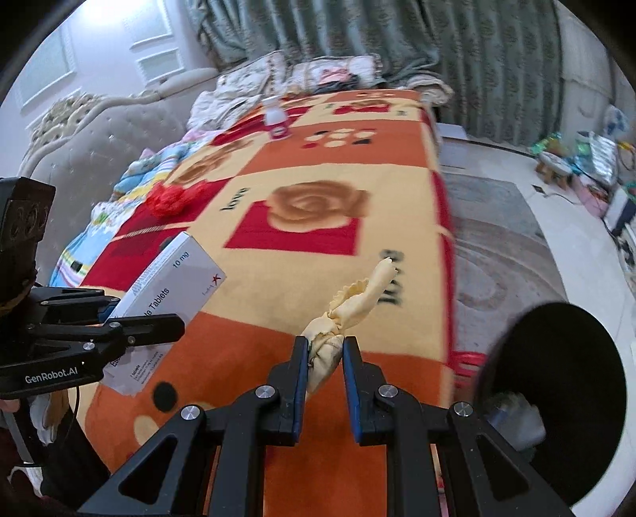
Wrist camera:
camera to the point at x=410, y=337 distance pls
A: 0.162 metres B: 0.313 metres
A: 0.162 metres
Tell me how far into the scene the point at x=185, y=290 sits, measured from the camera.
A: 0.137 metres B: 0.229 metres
A: 0.137 metres
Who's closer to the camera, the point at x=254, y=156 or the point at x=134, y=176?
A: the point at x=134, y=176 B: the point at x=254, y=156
B: the point at x=254, y=156
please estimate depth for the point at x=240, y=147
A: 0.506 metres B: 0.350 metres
A: 0.506 metres
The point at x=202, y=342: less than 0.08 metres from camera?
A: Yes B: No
B: No
